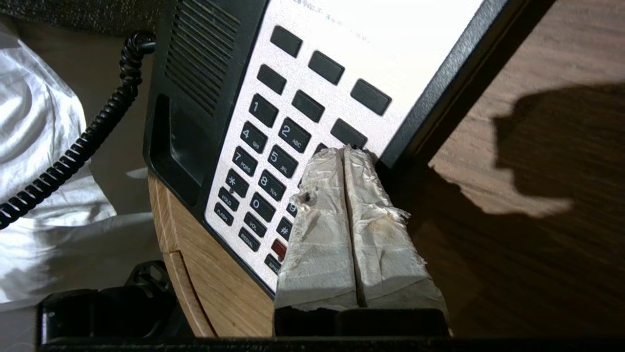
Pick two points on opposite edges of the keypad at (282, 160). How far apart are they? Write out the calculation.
Real size ≈ 1.6 cm
Edge pixels: (271, 151), (294, 171)
Size in pixels = √((294 - 271)² + (171 - 151)²) = 30 px
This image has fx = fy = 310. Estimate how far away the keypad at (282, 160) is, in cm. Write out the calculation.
Depth = focal length × real size / size in pixels = 310 × 1.6 / 30 = 16.5 cm
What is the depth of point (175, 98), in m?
0.19
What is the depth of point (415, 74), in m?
0.11
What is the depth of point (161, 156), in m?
0.22
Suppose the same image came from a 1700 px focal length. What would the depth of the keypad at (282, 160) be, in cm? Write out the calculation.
Depth = focal length × real size / size in pixels = 1700 × 1.6 / 30 = 90.7 cm
